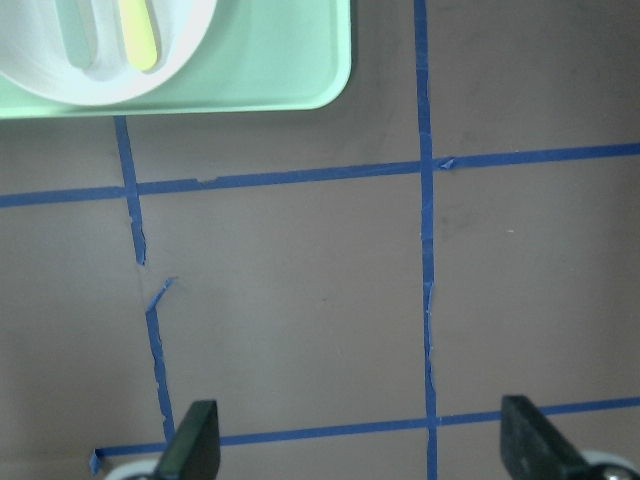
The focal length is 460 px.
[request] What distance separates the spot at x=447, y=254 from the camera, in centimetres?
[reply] approx. 40.1 centimetres
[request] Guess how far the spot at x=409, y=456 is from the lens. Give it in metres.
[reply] approx. 0.443 metres
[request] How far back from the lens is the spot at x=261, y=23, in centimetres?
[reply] approx. 35.2 centimetres
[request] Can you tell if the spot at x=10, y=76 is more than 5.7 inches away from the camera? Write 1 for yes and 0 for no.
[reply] 1
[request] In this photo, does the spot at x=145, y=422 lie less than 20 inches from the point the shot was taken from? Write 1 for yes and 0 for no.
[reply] 1
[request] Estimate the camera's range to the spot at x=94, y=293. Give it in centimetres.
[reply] approx. 39.4 centimetres
